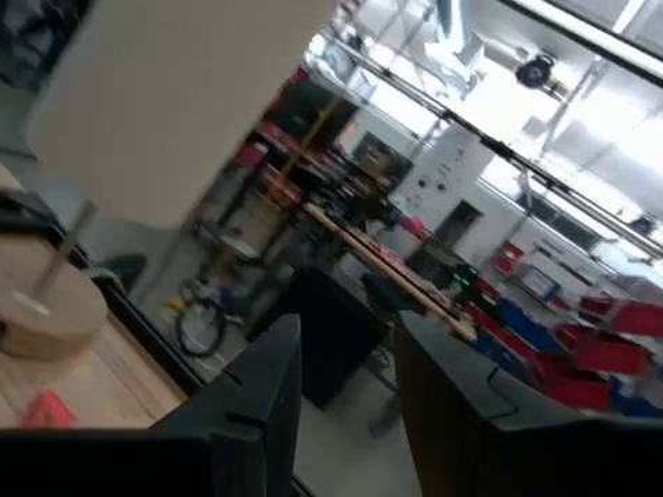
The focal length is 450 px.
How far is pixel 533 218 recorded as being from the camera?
4.044 meters

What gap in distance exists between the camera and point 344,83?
4342 mm

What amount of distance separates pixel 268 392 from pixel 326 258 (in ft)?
10.106

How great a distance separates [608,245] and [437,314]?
2.282 meters

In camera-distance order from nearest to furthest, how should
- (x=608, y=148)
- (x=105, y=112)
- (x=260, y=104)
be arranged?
(x=105, y=112) → (x=260, y=104) → (x=608, y=148)

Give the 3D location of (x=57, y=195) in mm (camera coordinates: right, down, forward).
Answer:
(-1660, -323, 2574)

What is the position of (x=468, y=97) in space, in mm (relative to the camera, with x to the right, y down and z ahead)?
(1239, -1376, 4190)

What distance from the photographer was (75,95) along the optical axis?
0.331 metres

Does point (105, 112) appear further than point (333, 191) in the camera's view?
No

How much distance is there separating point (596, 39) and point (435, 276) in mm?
1761

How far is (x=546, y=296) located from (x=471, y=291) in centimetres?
95.3

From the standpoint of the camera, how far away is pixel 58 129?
1.092 feet

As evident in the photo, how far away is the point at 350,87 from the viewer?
4337 mm

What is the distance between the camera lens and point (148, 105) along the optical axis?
336mm

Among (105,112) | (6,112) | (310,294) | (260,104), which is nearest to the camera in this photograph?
(105,112)

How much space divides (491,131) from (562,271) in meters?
1.365

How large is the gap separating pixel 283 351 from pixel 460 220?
4.244 meters

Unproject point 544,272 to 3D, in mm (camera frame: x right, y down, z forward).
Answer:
(1791, 204, 3936)

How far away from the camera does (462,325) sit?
2.747 metres

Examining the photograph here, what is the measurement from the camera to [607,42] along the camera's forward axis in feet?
8.733

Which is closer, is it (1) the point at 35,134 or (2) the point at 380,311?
(1) the point at 35,134

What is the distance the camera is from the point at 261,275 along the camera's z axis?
300.9 centimetres
